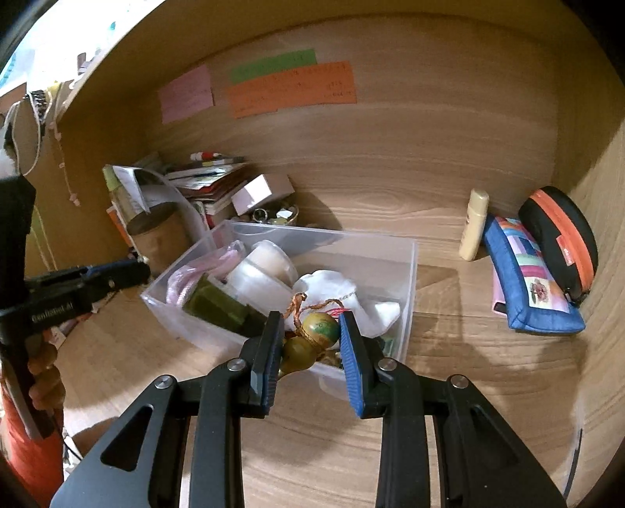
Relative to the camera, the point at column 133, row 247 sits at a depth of 0.42 m.
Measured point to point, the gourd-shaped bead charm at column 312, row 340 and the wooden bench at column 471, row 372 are 0.18 m apart.
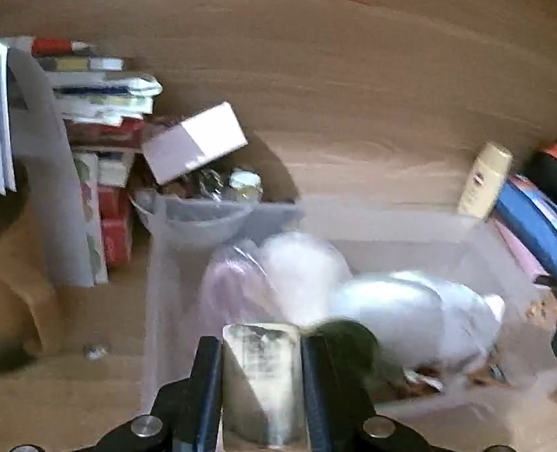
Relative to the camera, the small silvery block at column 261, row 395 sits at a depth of 0.11 m.
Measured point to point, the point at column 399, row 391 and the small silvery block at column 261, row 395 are 0.13 m apart.
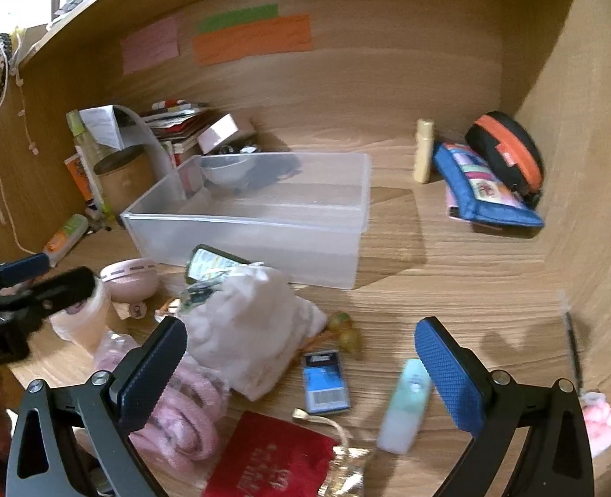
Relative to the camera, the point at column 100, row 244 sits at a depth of 0.35 m.
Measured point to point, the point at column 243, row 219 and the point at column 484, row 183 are 0.28 m apart.
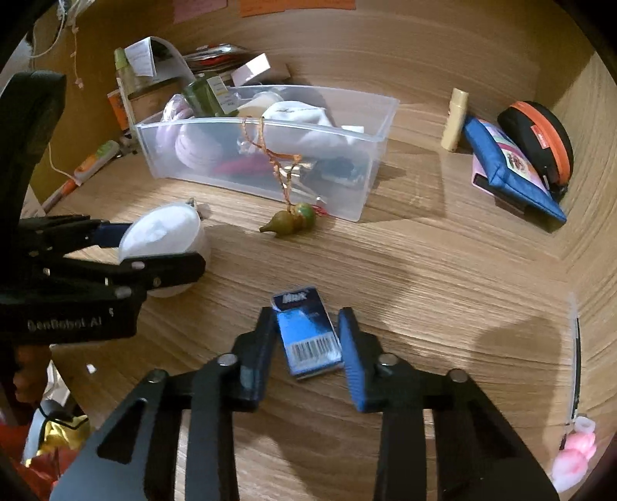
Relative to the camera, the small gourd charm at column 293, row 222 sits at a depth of 0.17 m.
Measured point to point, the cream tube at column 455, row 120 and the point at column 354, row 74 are 0.18 m apart.
